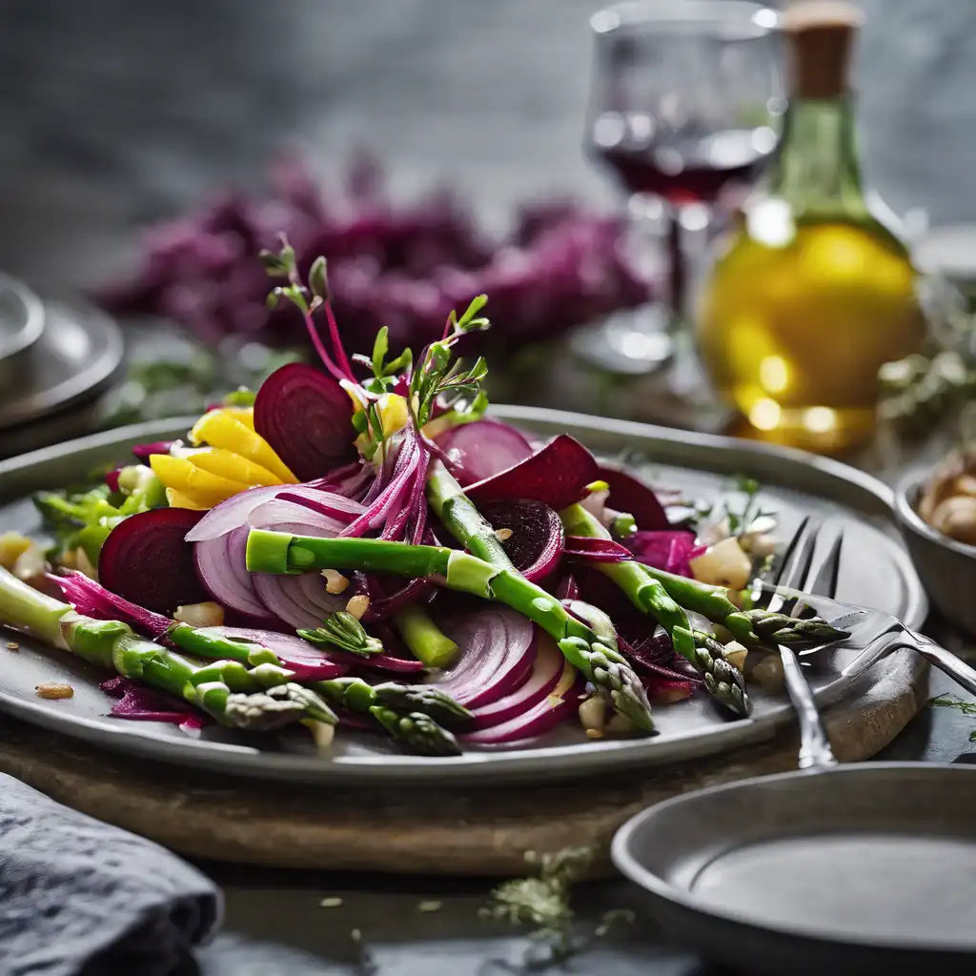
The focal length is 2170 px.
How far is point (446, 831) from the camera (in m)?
0.630
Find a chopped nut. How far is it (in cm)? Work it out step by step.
Position in the image: (722, 565)
Edge pixels: (689, 565), (751, 565)
Apparent size = 751 - 689 = 62 px
Actual size ≈ 2.2 cm
Distance = focal length × actual size / apparent size = 2170 × 2.2 / 62 = 77.0 cm
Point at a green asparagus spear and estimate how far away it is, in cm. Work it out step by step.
Position in the image: (463, 581)
Edge pixels: (253, 529), (642, 687)
Apparent size = √((642 - 253)² + (687 - 529)²) = 420 px
Actual size ≈ 13.3 cm
Distance = focal length × actual size / apparent size = 2170 × 13.3 / 420 = 68.7 cm
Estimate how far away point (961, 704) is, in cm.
69.8
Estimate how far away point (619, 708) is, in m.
0.647
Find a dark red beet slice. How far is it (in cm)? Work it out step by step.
Position in the image: (542, 477)
Edge pixels: (468, 496), (596, 461)
Apparent size = √((596 - 468)² + (496 - 461)²) = 133 px
Actual size ≈ 4.5 cm
Distance = focal length × actual size / apparent size = 2170 × 4.5 / 133 = 73.4 cm
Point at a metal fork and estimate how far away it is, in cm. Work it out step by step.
Position in the image: (787, 656)
Edge pixels: (803, 519), (807, 767)
Apparent size = √((807 - 803)² + (767 - 519)²) = 248 px
Actual size ≈ 8.3 cm
Distance = focal length × actual size / apparent size = 2170 × 8.3 / 248 = 72.6 cm
